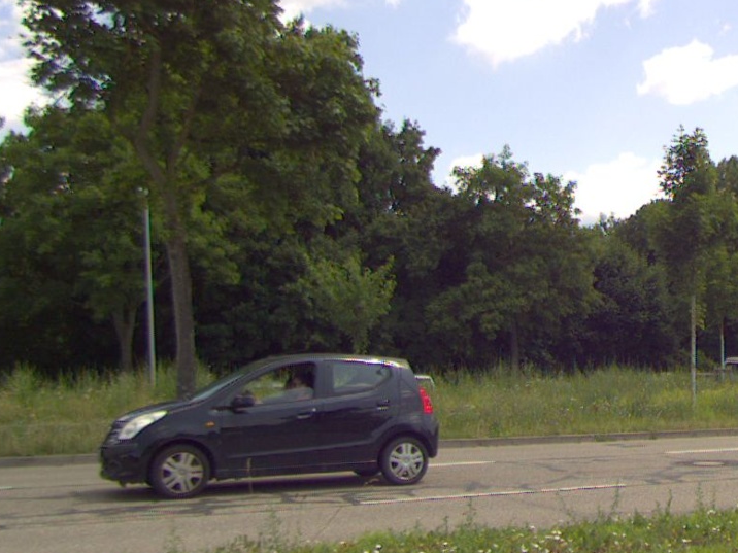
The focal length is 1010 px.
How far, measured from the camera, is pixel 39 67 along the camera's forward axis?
16.0 m

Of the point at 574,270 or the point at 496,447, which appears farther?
the point at 574,270

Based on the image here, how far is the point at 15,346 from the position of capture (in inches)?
1668

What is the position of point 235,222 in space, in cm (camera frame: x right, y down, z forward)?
(-425, -171, 3657)

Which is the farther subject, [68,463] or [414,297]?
[414,297]

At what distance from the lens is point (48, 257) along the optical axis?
37464 mm

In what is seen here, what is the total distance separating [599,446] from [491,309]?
2338 cm

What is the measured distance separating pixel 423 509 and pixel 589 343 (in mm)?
41643

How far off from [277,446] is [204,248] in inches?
959

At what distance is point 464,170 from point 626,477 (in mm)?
30870

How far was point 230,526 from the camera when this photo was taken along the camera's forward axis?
8.62 meters

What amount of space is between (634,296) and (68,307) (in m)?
24.1

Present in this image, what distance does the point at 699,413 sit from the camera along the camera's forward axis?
65.8 ft

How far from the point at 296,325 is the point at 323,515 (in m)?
30.2

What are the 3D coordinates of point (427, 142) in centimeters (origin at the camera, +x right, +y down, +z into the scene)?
(266, -562, 4556)

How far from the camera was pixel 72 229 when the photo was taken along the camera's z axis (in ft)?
117

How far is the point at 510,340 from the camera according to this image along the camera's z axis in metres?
41.9

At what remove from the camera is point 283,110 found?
58.3 feet

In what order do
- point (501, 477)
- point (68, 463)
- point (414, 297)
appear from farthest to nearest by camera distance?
point (414, 297) > point (68, 463) > point (501, 477)

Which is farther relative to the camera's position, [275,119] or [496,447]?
[275,119]

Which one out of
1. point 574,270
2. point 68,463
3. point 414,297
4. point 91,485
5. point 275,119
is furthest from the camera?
point 414,297

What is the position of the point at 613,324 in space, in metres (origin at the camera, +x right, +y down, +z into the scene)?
(11.36, 2.12, 46.62)

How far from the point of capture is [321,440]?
1152cm
